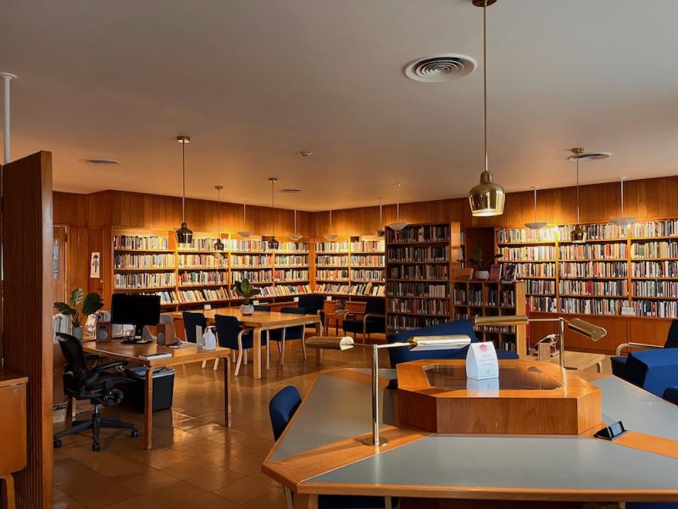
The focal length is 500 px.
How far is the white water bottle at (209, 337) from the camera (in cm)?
484.4
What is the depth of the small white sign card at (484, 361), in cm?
269.3
